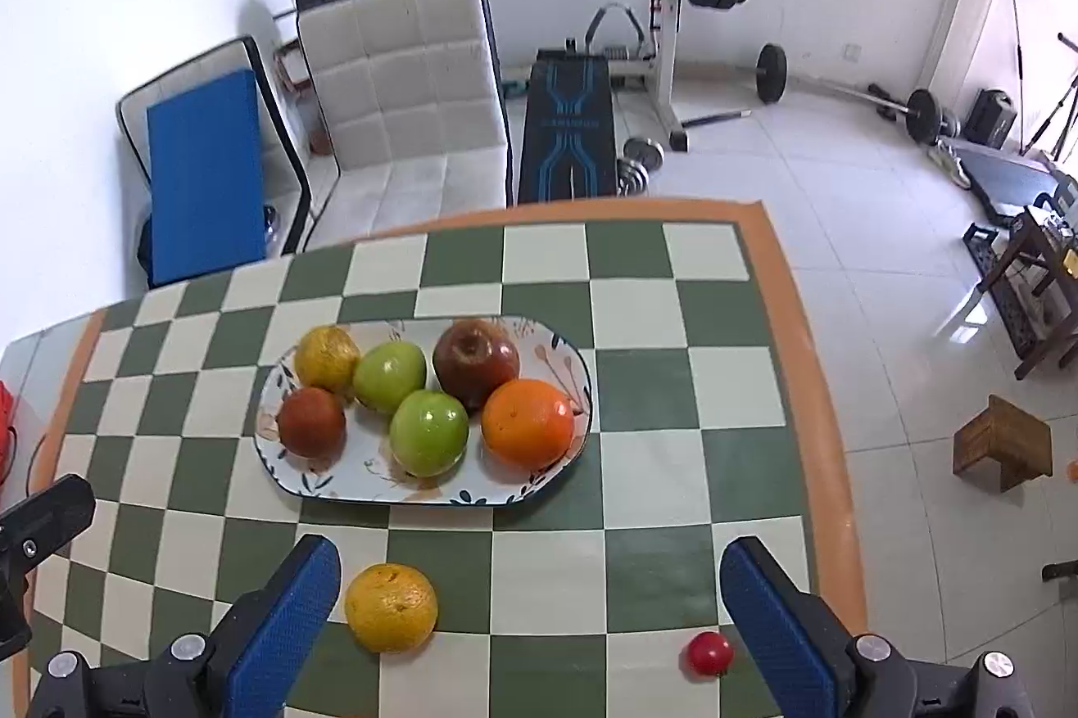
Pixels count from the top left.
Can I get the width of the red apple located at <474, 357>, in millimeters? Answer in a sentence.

A gripper closing on the red apple located at <474, 357> needs an opening of about 60 mm.

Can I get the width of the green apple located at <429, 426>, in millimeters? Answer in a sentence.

A gripper closing on the green apple located at <429, 426> needs an opening of about 55 mm.

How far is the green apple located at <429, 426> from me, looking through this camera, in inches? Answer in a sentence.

The z-distance from the camera to the green apple located at <429, 426> is 13.5 in.

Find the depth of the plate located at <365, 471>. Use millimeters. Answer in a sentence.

From the lens, the plate located at <365, 471> is about 383 mm away.

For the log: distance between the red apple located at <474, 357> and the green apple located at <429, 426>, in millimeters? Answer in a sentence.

The distance of the red apple located at <474, 357> from the green apple located at <429, 426> is about 59 mm.

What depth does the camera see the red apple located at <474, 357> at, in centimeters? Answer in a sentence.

The estimated depth of the red apple located at <474, 357> from the camera is 35.9 cm.

